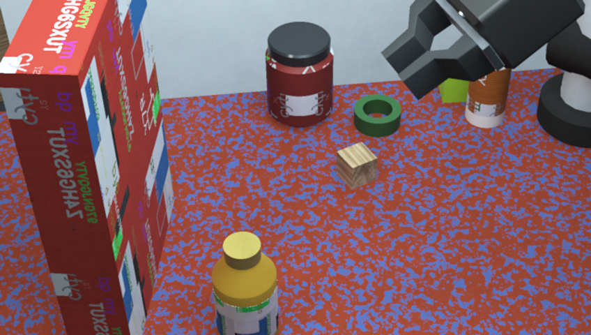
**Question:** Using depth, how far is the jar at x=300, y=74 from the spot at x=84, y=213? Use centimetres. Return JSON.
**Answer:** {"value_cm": 35.6}

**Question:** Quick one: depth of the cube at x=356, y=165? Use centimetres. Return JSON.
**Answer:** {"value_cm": 97.0}

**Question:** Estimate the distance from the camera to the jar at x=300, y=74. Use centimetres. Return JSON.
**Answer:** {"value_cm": 100.7}

